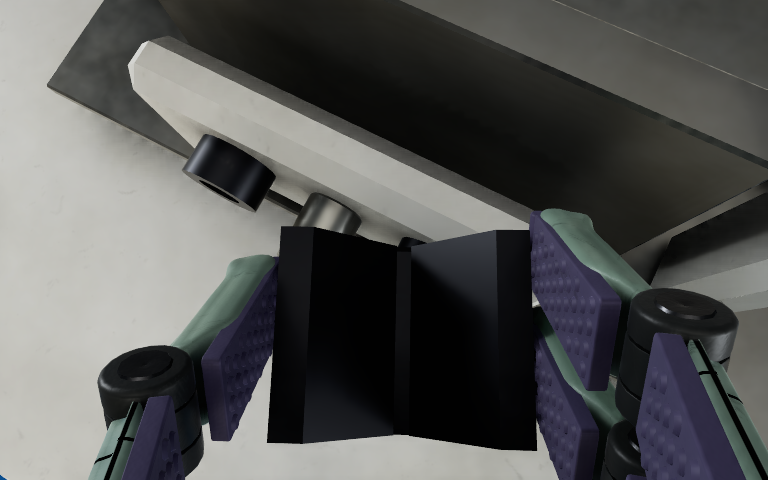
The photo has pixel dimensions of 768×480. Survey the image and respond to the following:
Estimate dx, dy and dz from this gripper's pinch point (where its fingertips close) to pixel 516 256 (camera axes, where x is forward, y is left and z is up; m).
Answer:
(0.005, -0.027, 0.015)

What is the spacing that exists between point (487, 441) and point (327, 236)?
0.199ft

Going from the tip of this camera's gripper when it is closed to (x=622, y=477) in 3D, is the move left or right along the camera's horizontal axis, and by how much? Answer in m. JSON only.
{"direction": "right", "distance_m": 0.035}

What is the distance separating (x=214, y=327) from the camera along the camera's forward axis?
107 millimetres

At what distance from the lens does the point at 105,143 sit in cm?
40.4

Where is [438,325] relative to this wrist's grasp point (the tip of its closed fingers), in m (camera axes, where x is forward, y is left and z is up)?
(0.015, -0.009, -0.003)

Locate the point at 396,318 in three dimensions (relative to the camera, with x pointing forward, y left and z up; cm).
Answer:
(15.2, -0.3, -2.1)

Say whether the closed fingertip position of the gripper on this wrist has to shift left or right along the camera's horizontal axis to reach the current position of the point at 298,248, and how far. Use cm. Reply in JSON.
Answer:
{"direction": "left", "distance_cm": 2.5}

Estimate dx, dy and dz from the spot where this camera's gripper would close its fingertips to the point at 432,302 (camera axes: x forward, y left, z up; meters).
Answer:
(0.018, -0.008, 0.002)

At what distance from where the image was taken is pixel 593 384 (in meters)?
0.097

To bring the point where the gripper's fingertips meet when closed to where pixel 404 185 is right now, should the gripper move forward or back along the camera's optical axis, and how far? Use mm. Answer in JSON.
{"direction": "forward", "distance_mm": 100}

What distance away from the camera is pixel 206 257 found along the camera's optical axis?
382 millimetres

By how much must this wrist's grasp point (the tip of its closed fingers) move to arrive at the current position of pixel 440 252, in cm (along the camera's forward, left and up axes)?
(1.9, -1.0, 1.6)

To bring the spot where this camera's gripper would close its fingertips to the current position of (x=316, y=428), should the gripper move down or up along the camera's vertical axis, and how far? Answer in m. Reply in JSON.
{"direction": "down", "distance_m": 0.024}

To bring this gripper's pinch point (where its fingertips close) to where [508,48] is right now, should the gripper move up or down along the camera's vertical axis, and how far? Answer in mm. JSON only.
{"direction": "up", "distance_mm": 82}

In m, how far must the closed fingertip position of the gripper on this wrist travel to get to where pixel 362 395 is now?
0.025

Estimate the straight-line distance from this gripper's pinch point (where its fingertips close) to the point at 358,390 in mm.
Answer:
24

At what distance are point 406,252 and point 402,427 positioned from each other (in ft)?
0.152

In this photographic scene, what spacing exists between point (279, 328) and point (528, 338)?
0.058 metres

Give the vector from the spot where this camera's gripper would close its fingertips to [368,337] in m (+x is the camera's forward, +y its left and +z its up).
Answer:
(0.016, 0.008, -0.006)
